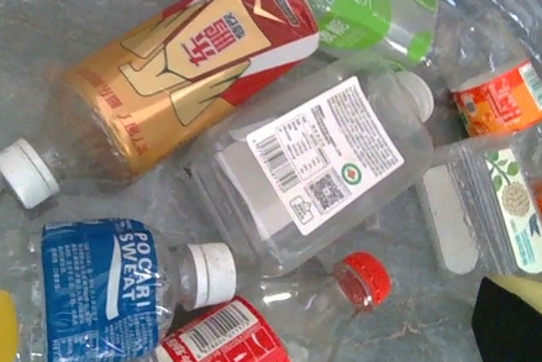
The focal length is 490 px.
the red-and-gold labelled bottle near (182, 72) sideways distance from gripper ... Left: 3.0cm.
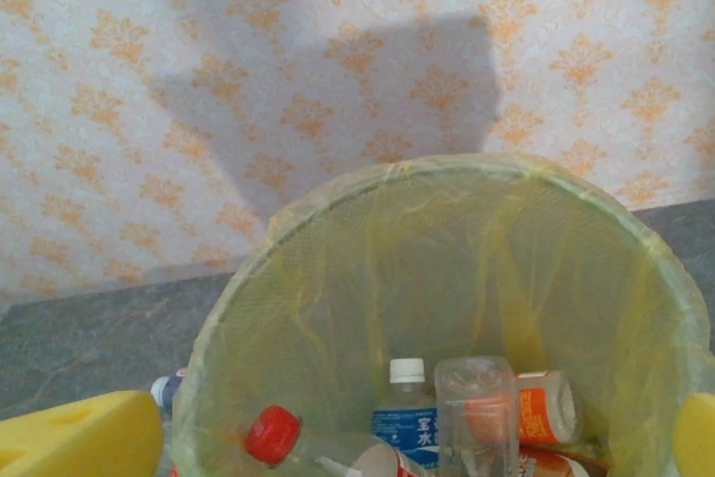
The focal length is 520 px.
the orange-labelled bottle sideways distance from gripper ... Right: 10.3cm.
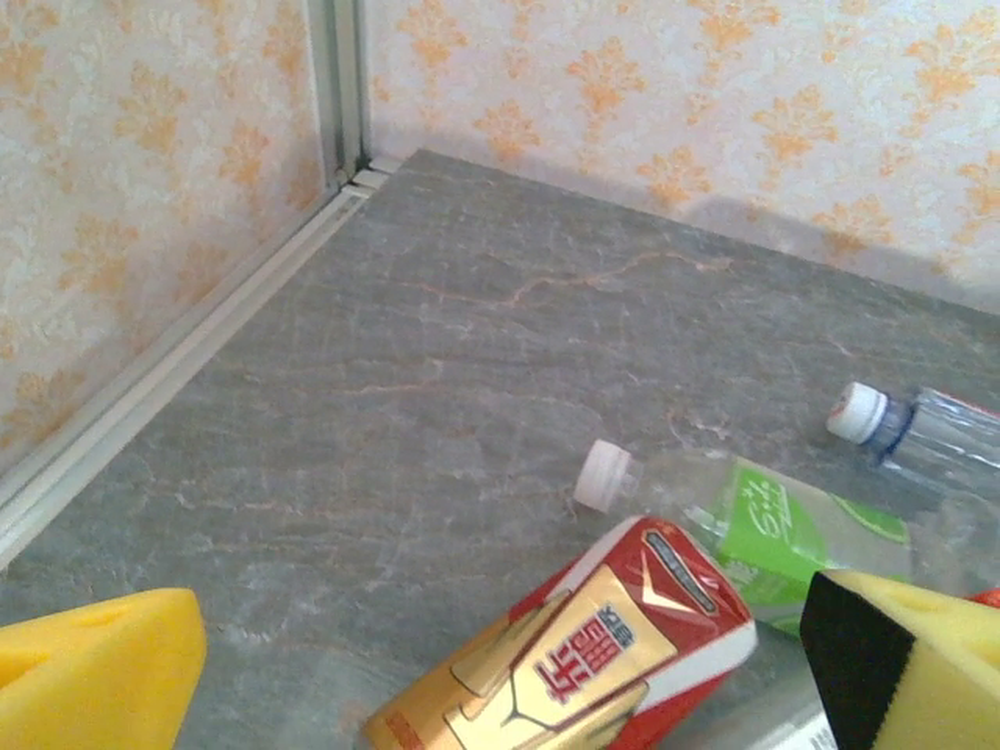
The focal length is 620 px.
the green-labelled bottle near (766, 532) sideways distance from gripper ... Right: 11.1cm.
